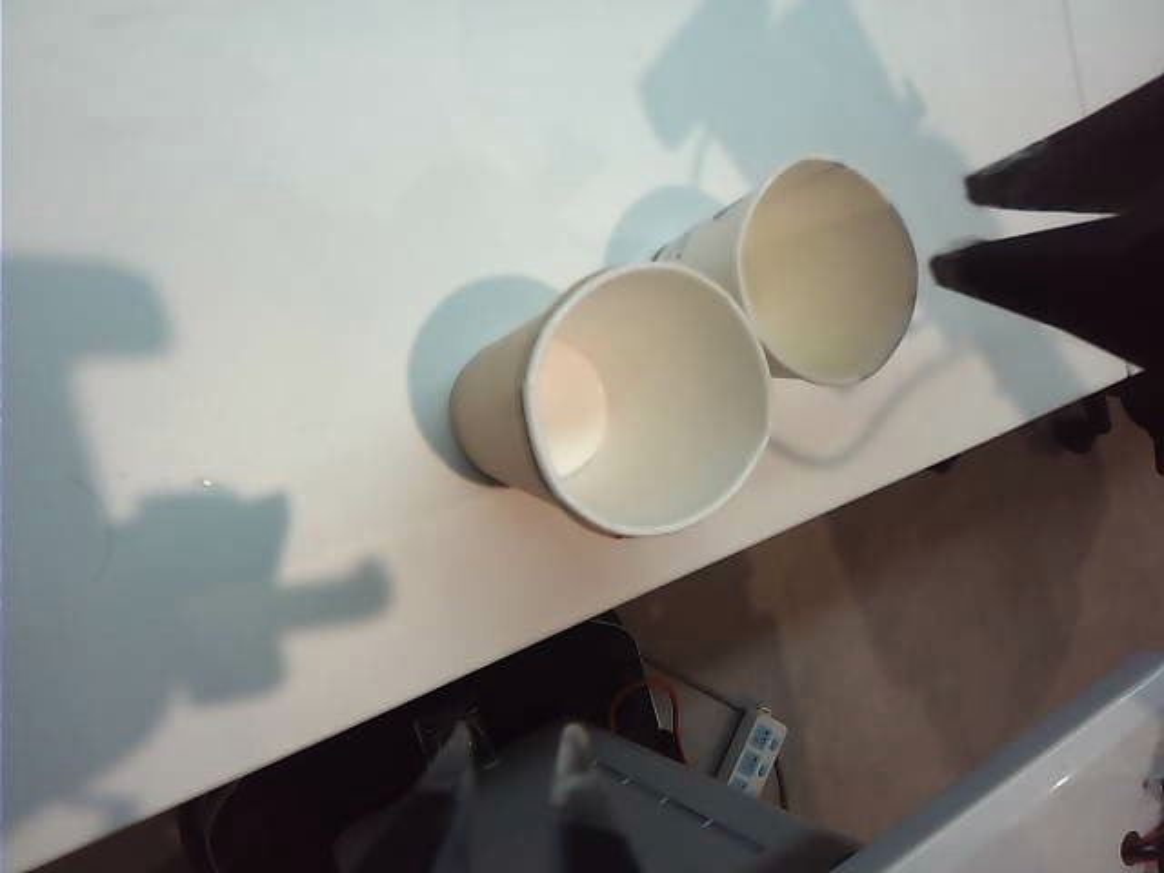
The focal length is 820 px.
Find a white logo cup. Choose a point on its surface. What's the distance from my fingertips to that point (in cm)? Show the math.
Where the fingertips would meet: at (516, 769), depth ≈ 9.5 cm
White logo cup: at (817, 268), depth ≈ 30.6 cm
Forward = object depth - fingertip depth = 30.6 - 9.5 = 21.1 cm
Right of the fingertips ≈ 9.1 cm
Down from the fingertips ≈ -10.1 cm
Total distance = √(forward² + right² + down²) = √(21.1² + 9.1² + (-10.1)²) = 25.1 cm
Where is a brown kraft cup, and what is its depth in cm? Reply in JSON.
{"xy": [617, 406], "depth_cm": 30.3}
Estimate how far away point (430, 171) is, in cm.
29.1
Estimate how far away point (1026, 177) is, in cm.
26.6
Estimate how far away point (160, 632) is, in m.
0.254
